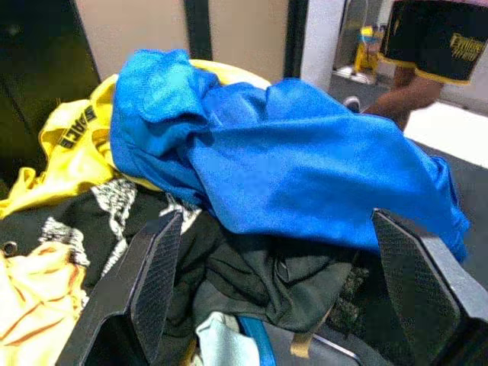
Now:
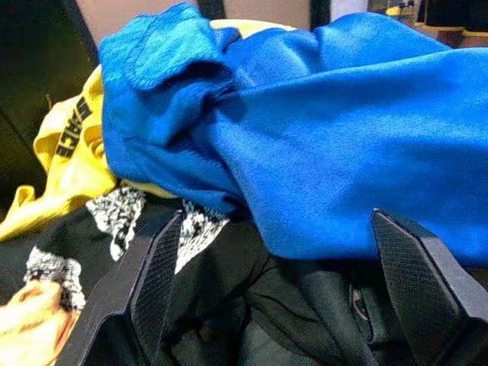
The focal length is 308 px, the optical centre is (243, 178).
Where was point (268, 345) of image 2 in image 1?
[216, 294]
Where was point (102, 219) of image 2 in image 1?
[104, 202]
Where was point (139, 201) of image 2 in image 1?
[133, 191]
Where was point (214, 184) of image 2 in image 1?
[189, 185]
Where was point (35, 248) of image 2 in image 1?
[51, 218]
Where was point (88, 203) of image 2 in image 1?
[93, 189]
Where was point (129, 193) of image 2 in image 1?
[124, 183]
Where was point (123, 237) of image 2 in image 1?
[120, 215]
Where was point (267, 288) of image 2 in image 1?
[221, 255]
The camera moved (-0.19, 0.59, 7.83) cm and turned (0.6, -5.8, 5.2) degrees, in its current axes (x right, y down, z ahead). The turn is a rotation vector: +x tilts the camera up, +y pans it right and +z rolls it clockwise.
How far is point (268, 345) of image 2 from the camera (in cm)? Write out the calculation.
Match in image 1: (216, 294)
Lens distortion: small
Without the rotation = (216, 294) rotated by (-0.6, 5.8, -5.2) degrees = (258, 298)
Shift in y = 298 − 345 = -47 px
Pixels from centre = 298 − 178 = 120 px
Depth = (focal length × move down − pixels from centre × move ahead) / shift = (308 × 0.59 − 120 × 7.83) / (-47) = (181.72 − 939.6) / (-47) = -757.88 / (-47) = 16.1 cm
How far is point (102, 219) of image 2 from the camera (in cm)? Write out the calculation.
Match in image 1: (104, 202)
Lens distortion: small
Without the rotation = (104, 202) rotated by (-0.6, 5.8, -5.2) degrees = (143, 215)
Shift in x = 143 − 102 = 41 px
Pixels from centre = 143 − 243 = -100 px
Depth = (focal length × move right − pixels from centre × move ahead) / shift = (308 × (-0.19) − (-100) × 7.83) / 41 = (-58.52 − (-783)) / 41 = 724.48 / 41 = 17.7 cm
